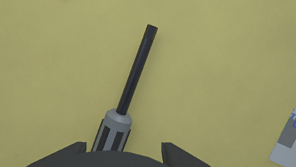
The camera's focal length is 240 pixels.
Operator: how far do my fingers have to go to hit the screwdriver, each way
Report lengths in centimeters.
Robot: Left 0.5 centimetres; up 0.5 centimetres; forward 2.9 centimetres
